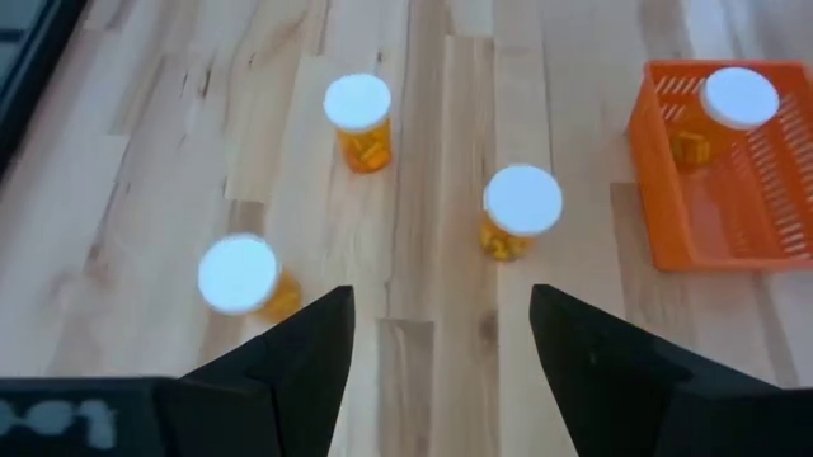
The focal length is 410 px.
**If you trim the photo inward from its left edge, which gets cut off first, the pill bottle at (357, 95) or the white cap at (524, 192)?**
the pill bottle

**Is the white cap at (524, 192)'s center x pixel coordinate less than the pill bottle at (357, 95)'s?**
no

**If this photo were turned upside down, which would then appear lower in it: the white cap at (524, 192) or the pill bottle at (357, 95)?**
the pill bottle

**Plotting raw top-origin pixel (x, y) centers on a standard y-up chart, which point sits nearer the chart's top, the white cap at (524, 192) or the pill bottle at (357, 95)?**
the white cap

**Suppose the arm on whichever side of the frame is closer handles the orange basket at (729, 213). Is that the right-side arm?**
yes

